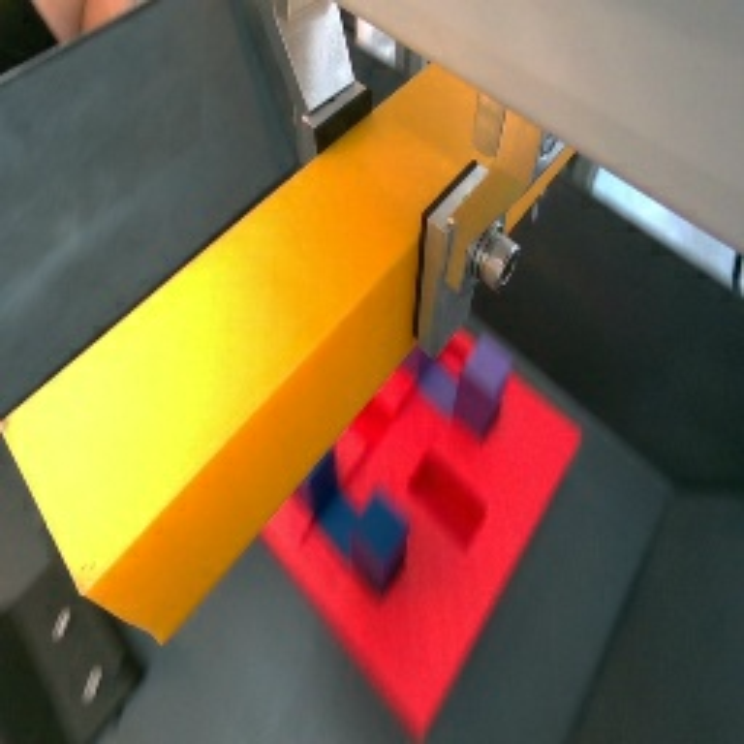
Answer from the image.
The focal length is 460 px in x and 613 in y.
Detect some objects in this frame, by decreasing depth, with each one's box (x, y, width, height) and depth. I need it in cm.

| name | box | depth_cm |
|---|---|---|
| red board | [264, 369, 317, 369] | 38.8 |
| purple block | [453, 337, 59, 102] | 36.7 |
| blue block | [299, 450, 41, 67] | 34.8 |
| blue block | [352, 491, 58, 102] | 30.4 |

